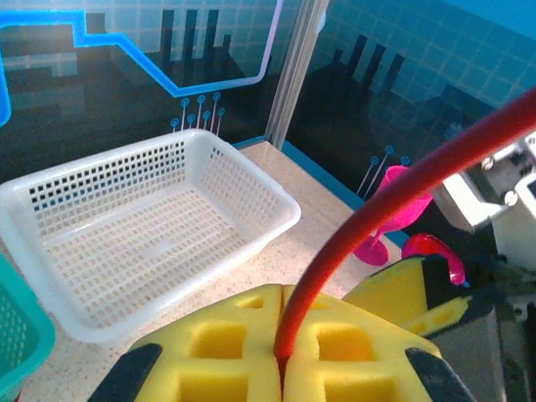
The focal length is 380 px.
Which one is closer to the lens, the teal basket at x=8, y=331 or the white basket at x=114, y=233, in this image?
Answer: teal basket
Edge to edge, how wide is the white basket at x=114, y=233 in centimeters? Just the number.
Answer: 35
